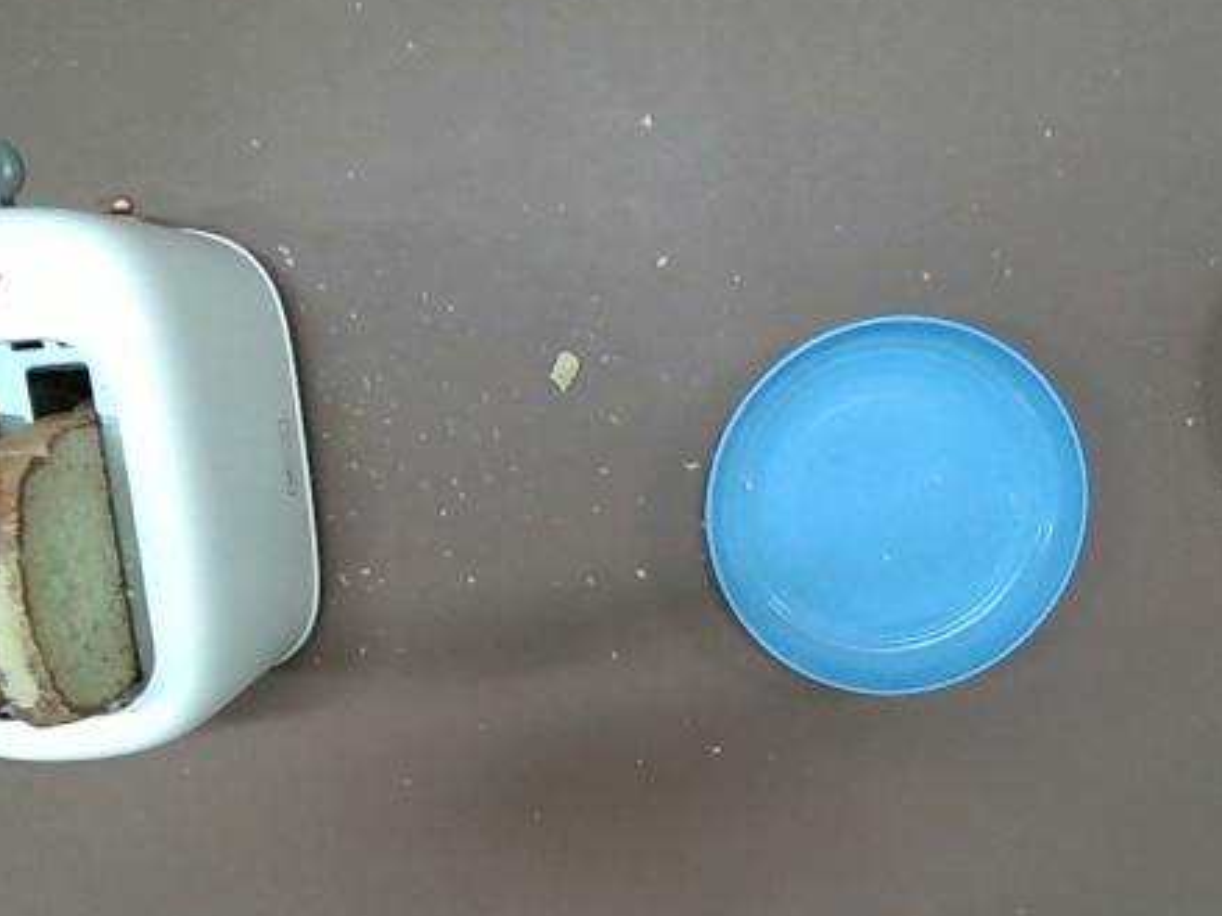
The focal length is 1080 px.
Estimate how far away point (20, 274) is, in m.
0.402
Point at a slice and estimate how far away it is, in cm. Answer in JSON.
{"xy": [40, 524], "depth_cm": 36.8}
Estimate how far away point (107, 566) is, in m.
0.421
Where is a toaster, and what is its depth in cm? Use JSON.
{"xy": [34, 313], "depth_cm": 40.6}
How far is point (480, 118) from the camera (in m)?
0.543
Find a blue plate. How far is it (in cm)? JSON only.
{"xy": [900, 474], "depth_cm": 57.1}
